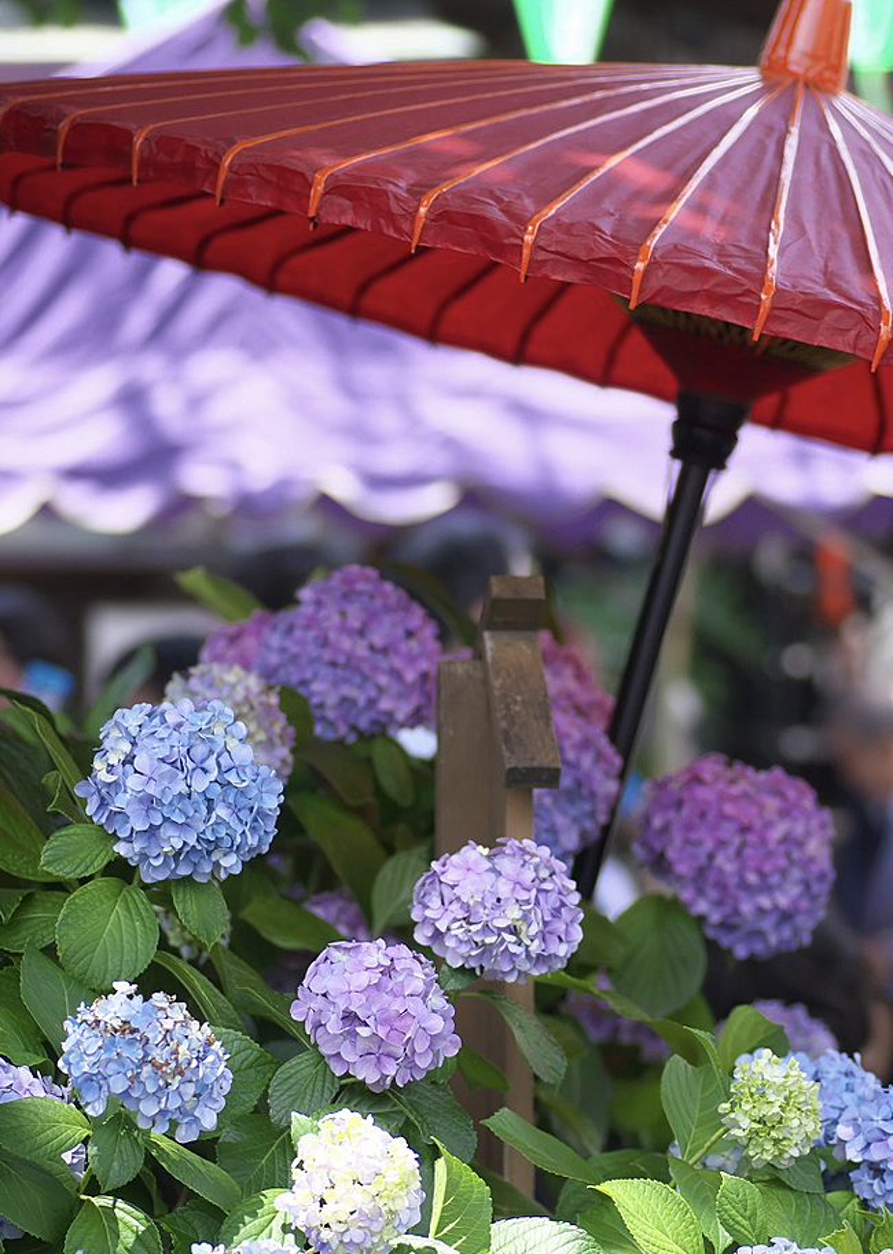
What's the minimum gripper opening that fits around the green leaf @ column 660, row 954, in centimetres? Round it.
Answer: About 8 cm, judging by the image.
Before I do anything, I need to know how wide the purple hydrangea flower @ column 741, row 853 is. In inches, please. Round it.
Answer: roughly 7 in
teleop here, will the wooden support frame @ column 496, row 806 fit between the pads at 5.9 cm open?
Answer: Nope
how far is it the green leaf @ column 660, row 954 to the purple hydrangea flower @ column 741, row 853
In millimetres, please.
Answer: The distance is about 131 mm.
